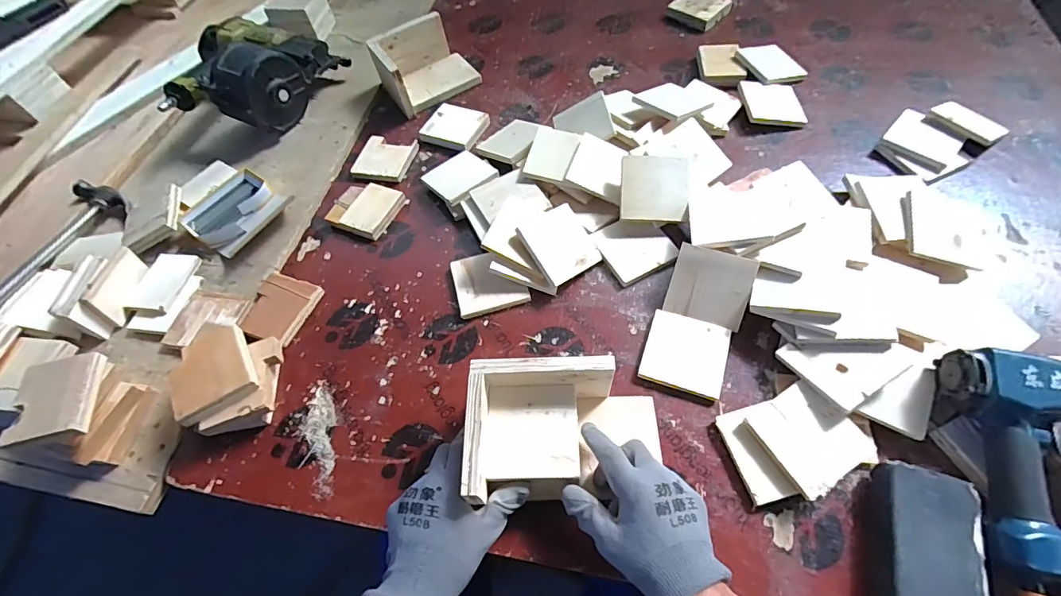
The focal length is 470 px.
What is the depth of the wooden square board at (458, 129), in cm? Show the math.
Opposite edges: (419, 138), (489, 117)
True span: about 12.2 cm
Span in the image = sqrt((489 - 419)^2 + (138 - 117)^2) = 73 px
Distance from the camera = focal length * true span / span in the image = 470 * 12.2 / 73 = 78.5 cm
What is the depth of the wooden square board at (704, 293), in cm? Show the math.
Opposite edges: (672, 273), (749, 297)
True span: about 9.7 cm
Span in the image = sqrt((749 - 672)^2 + (297 - 273)^2) = 81 px
Distance from the camera = focal length * true span / span in the image = 470 * 9.7 / 81 = 56.3 cm
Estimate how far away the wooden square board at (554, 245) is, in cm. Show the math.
Opposite edges: (535, 215), (574, 278)
True span: about 9.6 cm
Span in the image = sqrt((574 - 535)^2 + (278 - 215)^2) = 74 px
Distance from the camera = focal length * true span / span in the image = 470 * 9.6 / 74 = 61.0 cm
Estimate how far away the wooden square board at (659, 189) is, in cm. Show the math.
Opposite edges: (620, 189), (689, 189)
True span: about 9.3 cm
Span in the image = 689 - 620 = 69 px
Distance from the camera = focal length * true span / span in the image = 470 * 9.3 / 69 = 63.3 cm
